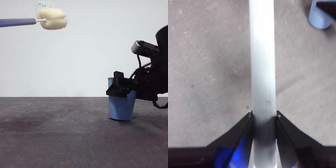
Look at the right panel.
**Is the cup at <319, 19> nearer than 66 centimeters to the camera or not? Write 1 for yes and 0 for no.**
1

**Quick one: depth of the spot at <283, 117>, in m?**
0.115

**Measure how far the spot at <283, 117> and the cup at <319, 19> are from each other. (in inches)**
13.0

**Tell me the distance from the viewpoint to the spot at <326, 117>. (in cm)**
31.9

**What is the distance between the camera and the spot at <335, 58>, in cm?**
36.1

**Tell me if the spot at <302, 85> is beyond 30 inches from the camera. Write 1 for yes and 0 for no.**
0

